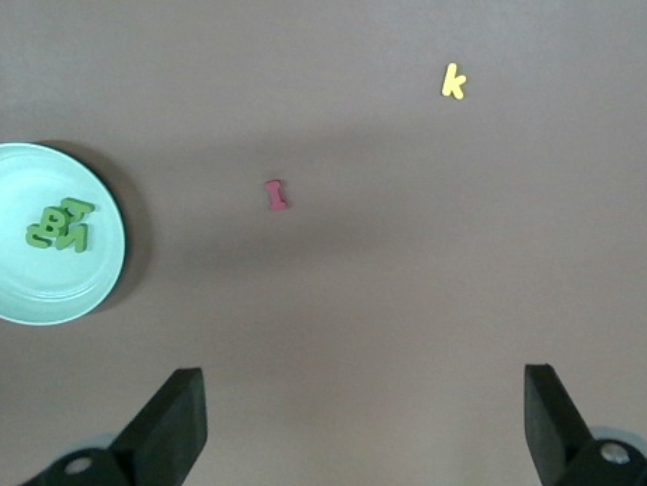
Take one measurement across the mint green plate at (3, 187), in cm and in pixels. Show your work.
Physical span ~ 19.6 cm
Edge pixels: (37, 145), (37, 325)
Apparent span = 325 - 145 = 180 px
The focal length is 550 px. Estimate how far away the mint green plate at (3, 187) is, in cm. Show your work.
Distance = focal length * physical span / apparent span = 550 * 19.6 / 180 = 59.9 cm
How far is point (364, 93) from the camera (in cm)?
56.3
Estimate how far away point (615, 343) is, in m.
0.620
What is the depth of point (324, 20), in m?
0.548
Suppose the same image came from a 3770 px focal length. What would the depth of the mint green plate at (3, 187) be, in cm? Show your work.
Distance = focal length * physical span / apparent span = 3770 * 19.6 / 180 = 410.5 cm
